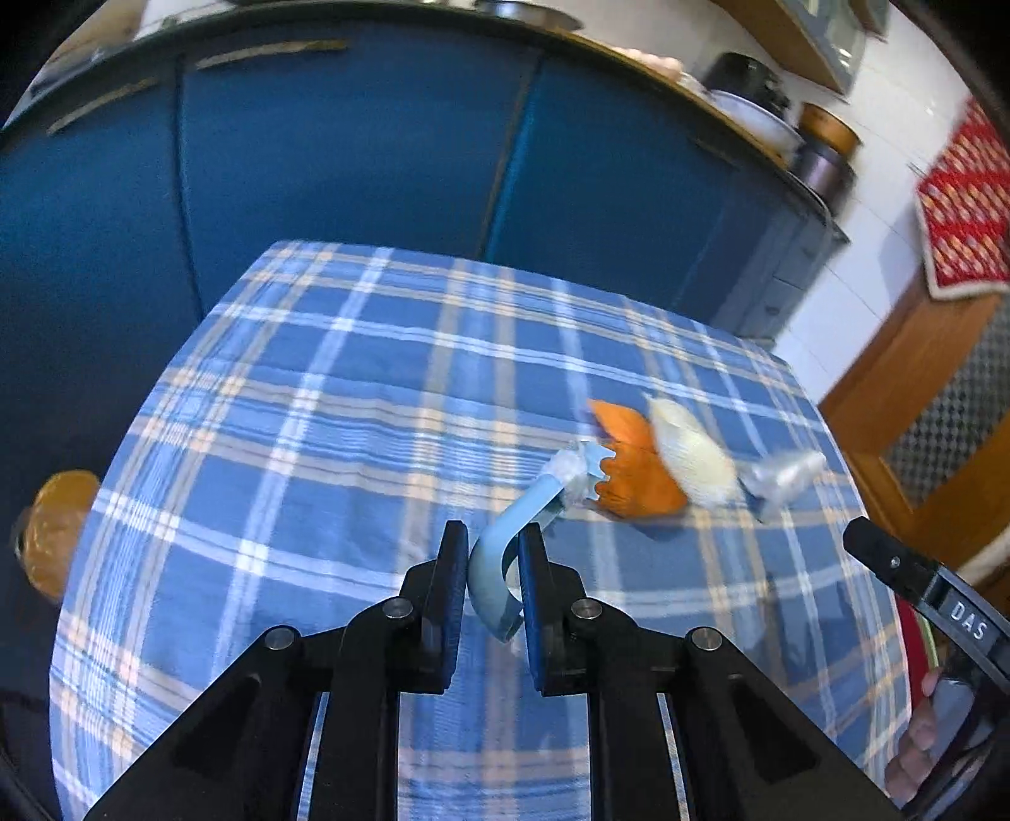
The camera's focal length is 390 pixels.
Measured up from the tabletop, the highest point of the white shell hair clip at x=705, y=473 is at 5.8 cm.
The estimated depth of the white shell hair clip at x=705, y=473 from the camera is 14.4 cm.
